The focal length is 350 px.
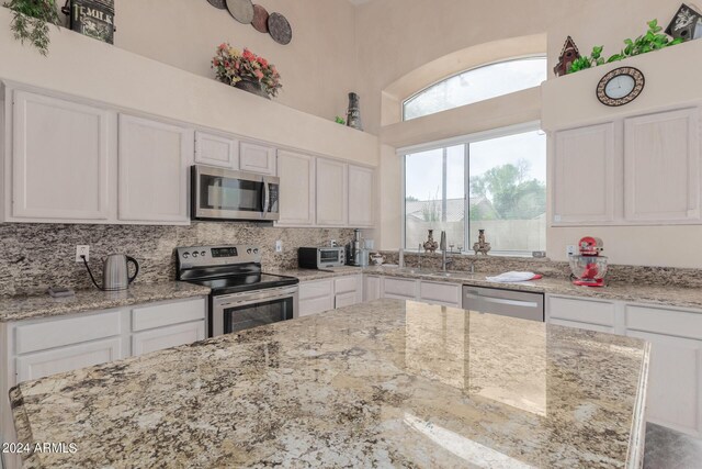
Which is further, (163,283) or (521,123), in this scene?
(521,123)

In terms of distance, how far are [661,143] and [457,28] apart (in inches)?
94.1

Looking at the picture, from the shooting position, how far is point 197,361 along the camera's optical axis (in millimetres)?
968

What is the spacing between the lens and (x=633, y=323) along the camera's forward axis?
7.43ft

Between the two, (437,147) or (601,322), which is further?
(437,147)

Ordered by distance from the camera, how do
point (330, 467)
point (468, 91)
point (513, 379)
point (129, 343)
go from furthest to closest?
1. point (468, 91)
2. point (129, 343)
3. point (513, 379)
4. point (330, 467)

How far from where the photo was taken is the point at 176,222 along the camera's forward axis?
2.76m

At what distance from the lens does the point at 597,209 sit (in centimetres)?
277

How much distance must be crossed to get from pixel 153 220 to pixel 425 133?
2.94 metres

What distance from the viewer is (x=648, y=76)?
8.22 feet

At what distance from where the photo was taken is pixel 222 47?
10.0 feet

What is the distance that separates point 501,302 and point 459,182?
178 cm

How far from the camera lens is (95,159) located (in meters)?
2.34

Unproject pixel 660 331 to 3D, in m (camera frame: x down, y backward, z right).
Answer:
(0.59, -2.17, 1.90)

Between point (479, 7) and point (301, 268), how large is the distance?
134 inches

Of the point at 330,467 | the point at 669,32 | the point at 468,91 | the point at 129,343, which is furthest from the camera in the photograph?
the point at 468,91

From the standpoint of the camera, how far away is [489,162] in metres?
3.92

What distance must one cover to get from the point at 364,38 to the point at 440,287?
11.7 feet

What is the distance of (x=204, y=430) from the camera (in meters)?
0.63

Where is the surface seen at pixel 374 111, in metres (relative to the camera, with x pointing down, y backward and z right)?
(-1.62, -4.66, 0.31)

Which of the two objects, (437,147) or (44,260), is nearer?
(44,260)

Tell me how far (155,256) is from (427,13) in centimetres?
396

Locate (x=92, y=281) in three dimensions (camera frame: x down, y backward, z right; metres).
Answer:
(0.34, -2.56, -1.87)
